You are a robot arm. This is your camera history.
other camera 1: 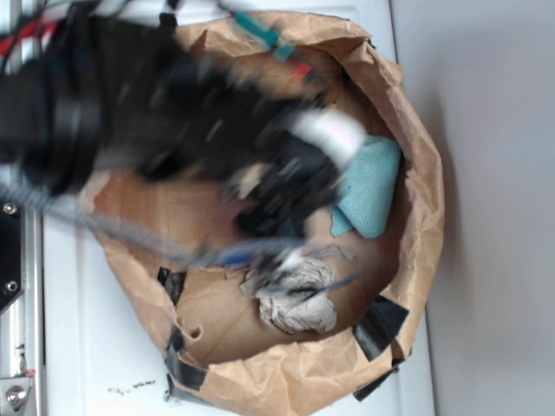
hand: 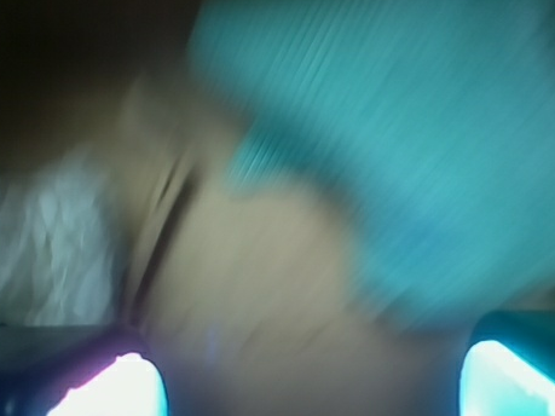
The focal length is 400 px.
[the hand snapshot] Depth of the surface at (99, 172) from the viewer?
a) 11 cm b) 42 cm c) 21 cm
a) 11 cm
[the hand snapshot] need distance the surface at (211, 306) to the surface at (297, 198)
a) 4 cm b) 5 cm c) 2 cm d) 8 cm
a) 4 cm
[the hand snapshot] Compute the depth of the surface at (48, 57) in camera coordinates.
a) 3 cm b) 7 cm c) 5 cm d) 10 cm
d) 10 cm
